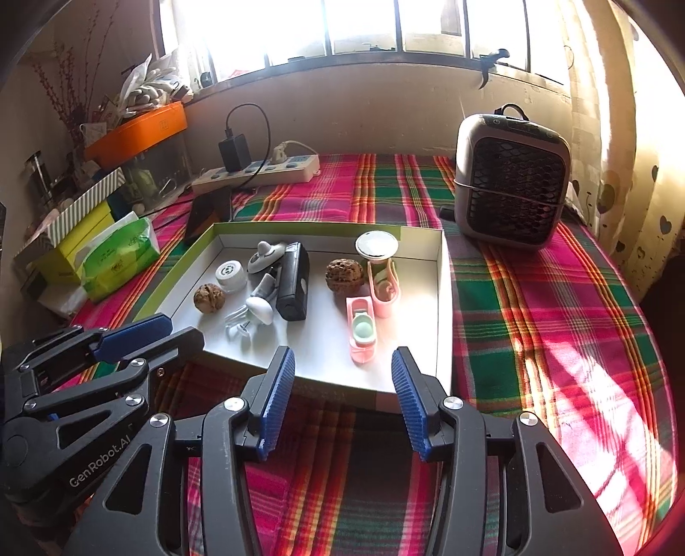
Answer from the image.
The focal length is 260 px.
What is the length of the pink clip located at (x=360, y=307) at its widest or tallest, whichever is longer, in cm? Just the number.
4.7

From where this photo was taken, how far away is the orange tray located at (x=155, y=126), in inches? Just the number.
14.5

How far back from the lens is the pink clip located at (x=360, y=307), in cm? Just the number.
18.6

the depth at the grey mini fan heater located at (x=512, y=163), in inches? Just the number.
7.0

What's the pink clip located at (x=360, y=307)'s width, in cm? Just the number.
1.7

